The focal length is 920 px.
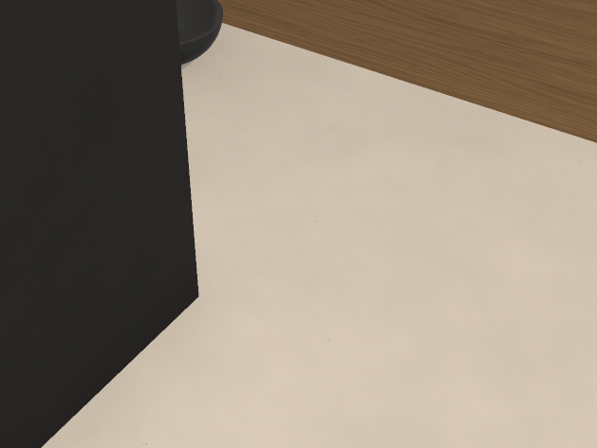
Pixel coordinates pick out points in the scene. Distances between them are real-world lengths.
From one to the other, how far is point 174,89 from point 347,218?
0.562 feet

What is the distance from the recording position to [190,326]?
46.5cm

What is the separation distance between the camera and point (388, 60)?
219.1 cm

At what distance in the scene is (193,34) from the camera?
0.651m

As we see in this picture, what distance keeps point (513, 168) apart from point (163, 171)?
249 mm

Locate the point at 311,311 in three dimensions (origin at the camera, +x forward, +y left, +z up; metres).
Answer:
(0.474, -0.007, -0.045)

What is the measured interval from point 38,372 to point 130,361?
67 mm

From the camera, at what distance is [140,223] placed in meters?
0.405

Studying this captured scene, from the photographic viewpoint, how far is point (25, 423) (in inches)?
15.55

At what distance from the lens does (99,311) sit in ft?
1.335

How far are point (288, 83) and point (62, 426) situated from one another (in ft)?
0.959

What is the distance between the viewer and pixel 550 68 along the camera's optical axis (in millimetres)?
2183

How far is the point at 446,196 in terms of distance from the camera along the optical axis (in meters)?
0.541

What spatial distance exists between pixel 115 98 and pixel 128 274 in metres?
0.094

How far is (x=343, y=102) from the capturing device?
1.989ft

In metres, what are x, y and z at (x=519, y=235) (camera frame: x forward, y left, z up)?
(0.519, -0.126, -0.007)

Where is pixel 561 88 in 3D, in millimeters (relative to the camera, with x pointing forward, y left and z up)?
(2125, -614, 316)

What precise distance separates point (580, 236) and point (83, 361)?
0.283 metres
